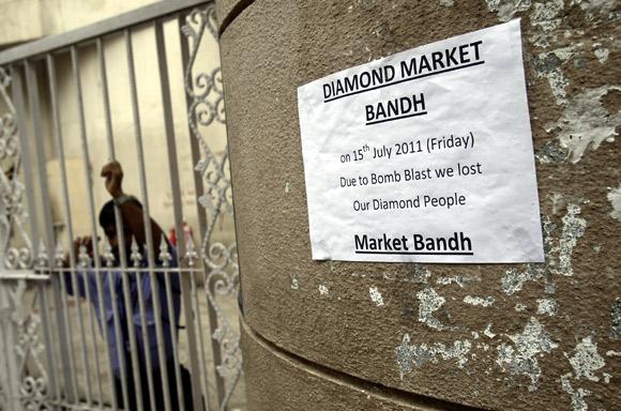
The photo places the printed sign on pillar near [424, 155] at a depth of 110.2 cm.
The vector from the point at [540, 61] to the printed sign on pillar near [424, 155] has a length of 16.9 cm.
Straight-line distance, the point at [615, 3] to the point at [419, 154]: 27.1 cm.
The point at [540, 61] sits 103.9 cm from the camera.
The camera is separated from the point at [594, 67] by 101.5 cm.
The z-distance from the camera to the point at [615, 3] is 100.3 cm.
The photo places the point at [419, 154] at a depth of 110.5 cm.
